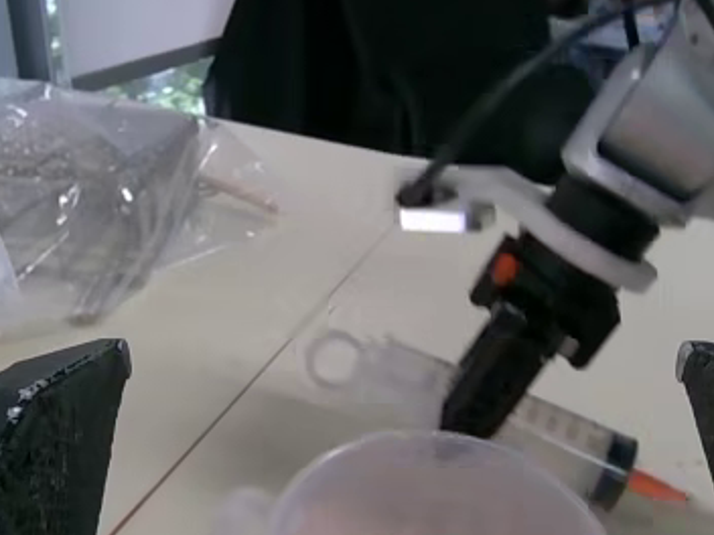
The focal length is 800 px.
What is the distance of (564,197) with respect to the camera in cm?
31.4

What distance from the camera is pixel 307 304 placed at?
0.504 m

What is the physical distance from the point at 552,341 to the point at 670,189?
0.238ft

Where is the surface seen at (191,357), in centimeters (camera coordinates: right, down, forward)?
(-9.2, 5.1, 44.6)

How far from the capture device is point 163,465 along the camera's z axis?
368 mm

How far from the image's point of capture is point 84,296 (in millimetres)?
468

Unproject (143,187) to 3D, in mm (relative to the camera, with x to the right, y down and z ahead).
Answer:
(-133, -49, 500)

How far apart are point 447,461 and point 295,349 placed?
0.218 metres

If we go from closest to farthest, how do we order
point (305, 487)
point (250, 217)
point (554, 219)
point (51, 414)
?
point (51, 414) → point (305, 487) → point (554, 219) → point (250, 217)

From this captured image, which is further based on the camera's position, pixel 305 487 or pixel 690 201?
pixel 690 201

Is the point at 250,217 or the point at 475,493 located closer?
the point at 475,493

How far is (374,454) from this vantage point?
24.8cm

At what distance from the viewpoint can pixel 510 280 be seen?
12.69 inches

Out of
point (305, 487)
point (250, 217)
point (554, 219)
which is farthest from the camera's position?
point (250, 217)

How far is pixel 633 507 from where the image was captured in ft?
1.176

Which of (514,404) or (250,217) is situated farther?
(250,217)

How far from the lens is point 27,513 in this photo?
69 mm

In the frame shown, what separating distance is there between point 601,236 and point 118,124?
13.71 inches

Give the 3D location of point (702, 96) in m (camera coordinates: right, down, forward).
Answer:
(0.124, -0.061, 0.293)

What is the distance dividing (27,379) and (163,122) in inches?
19.55

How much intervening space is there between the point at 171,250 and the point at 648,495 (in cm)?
32.9

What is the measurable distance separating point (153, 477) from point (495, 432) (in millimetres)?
156

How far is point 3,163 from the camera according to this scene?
17.71 inches
